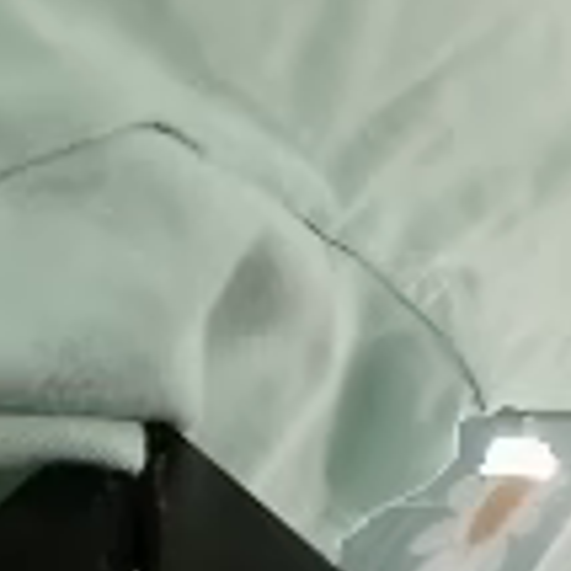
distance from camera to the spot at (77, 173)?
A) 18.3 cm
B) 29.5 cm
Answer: A
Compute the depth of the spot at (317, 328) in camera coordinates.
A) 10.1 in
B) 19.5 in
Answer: A
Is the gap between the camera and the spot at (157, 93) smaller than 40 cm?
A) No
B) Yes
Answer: B
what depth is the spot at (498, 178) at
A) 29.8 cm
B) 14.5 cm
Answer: A
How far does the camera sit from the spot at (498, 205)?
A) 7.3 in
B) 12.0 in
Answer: B
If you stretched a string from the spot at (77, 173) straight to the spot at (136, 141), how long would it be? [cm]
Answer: 1.1 cm.
